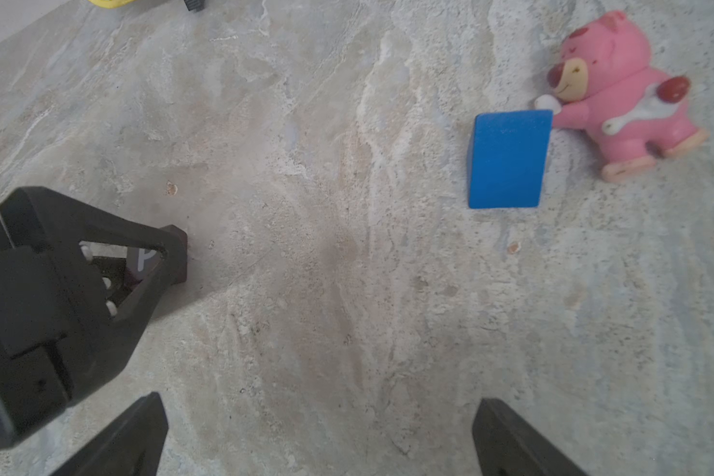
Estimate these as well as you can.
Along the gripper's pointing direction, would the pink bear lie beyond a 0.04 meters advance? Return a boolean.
true
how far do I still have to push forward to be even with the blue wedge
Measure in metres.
0.083 meters
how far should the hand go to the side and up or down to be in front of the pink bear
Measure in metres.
right 0.124 meters, then up 0.074 meters
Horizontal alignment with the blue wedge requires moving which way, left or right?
right
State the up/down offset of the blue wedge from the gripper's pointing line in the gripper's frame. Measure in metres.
up 0.048 meters
